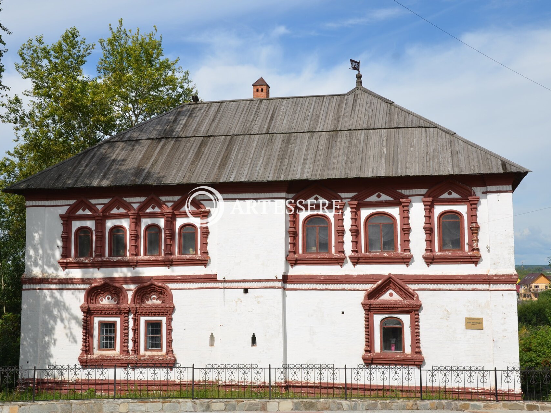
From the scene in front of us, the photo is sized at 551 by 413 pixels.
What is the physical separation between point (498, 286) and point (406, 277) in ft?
8.32

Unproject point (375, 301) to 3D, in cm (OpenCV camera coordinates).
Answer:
(295, 281, 1707)

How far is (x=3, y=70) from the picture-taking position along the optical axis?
1799 cm

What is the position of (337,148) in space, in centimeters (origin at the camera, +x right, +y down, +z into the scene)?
(199, -186, 1847)

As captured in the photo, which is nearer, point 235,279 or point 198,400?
point 198,400

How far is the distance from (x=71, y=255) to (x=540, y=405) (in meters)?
14.3

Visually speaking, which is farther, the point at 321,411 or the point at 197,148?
the point at 197,148

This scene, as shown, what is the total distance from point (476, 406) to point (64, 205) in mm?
13780

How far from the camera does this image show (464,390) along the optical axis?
52.7ft

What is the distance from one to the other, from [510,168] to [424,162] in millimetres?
2355

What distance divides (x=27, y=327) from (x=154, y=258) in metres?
4.78

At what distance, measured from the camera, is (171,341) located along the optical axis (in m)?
17.9

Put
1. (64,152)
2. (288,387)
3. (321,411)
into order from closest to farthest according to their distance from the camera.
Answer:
1. (321,411)
2. (288,387)
3. (64,152)

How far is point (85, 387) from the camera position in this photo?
17815 mm

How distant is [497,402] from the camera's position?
13796mm

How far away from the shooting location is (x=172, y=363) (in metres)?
17.7

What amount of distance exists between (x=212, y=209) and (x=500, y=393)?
32.3 feet

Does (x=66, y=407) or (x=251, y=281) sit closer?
(x=66, y=407)

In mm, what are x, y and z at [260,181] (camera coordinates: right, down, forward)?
(-460, -766, 17494)

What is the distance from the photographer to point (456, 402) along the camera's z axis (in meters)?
13.9

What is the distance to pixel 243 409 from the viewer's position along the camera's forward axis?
1401cm

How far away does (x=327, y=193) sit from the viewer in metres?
17.8

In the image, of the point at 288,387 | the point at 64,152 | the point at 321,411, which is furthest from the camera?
the point at 64,152
